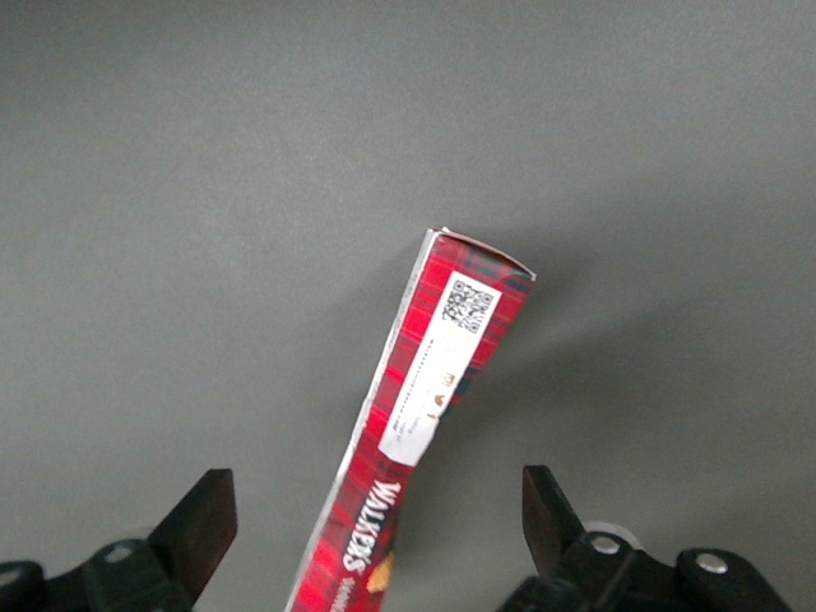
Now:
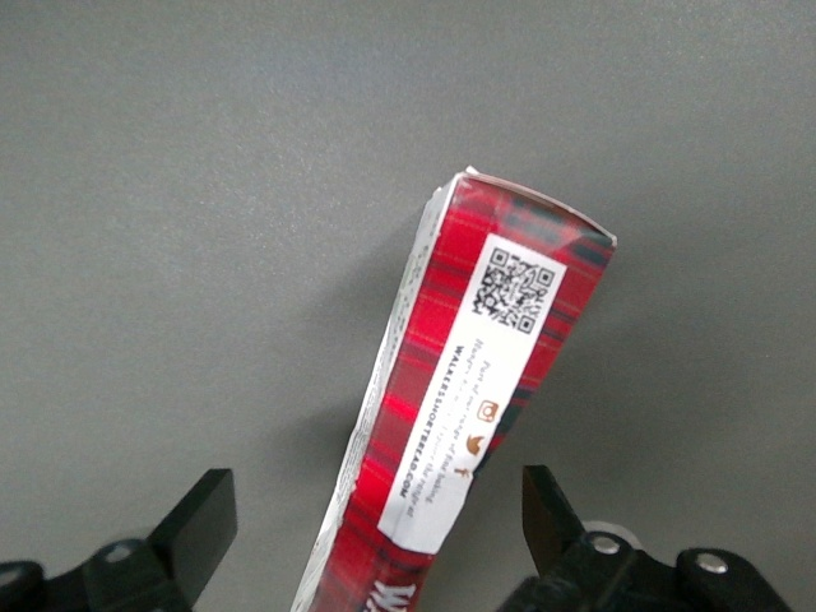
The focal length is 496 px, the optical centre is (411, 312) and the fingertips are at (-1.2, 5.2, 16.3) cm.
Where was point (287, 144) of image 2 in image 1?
[324, 182]
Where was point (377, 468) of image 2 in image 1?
[379, 412]
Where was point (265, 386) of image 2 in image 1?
[301, 362]
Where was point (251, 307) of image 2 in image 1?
[293, 302]
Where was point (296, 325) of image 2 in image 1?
[326, 317]
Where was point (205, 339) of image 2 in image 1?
[258, 324]
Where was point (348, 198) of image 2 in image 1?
[369, 223]
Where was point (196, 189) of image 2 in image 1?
[256, 212]
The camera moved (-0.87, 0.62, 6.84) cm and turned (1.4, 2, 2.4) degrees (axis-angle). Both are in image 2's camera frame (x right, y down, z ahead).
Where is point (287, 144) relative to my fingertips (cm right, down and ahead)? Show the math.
Same point in image 1: (324, 182)
Lens distortion: small
With the camera's turn undone = (324, 182) rotated by (-1.4, -2, -2.4) degrees = (301, 198)
Shift in y = 198 - 144 = 54 px
Pixels from centre = 198 - 312 = -114 px
Depth = (focal length * move down - pixels from centre * move ahead) / shift = (496 * 0.62 - (-114) * 6.84) / 54 = (307.52 - (-779.76)) / 54 = 1087.28 / 54 = 20.1 cm
Right of the camera = (x - centre x) * depth / focal length = (287 - 411) * 20.1 / 496 = -5.0 cm
Down from the camera = (y - centre y) * depth / focal length = (144 - 312) * 20.1 / 496 = -6.8 cm
Offset = (right, down, depth) - fingertips = (-5.0, -6.8, 20.1) - (-1.2, 5.2, 16.3) = (-3.8, -12.0, 3.8) cm
Would the fingertips close on that exact spot? no
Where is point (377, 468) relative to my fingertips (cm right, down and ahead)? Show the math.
Same point in image 1: (379, 412)
Lens distortion: small
With the camera's turn undone = (379, 412) rotated by (-1.4, -2, -2.4) degrees = (366, 427)
Shift in y = 427 - 468 = -41 px
Pixels from centre = 427 - 312 = 115 px
Depth = (focal length * move down - pixels from centre * move ahead) / shift = (496 * 0.62 - 115 * 6.84) / (-41) = (307.52 - 786.6) / (-41) = -479.08 / (-41) = 11.7 cm
Right of the camera = (x - centre x) * depth / focal length = (377 - 411) * 11.7 / 496 = -0.8 cm
Down from the camera = (y - centre y) * depth / focal length = (468 - 312) * 11.7 / 496 = 3.7 cm
Offset = (right, down, depth) - fingertips = (-0.8, 3.7, 11.7) - (-1.2, 5.2, 16.3) = (0.4, -1.5, -4.6) cm
Would the fingertips close on that exact spot? no
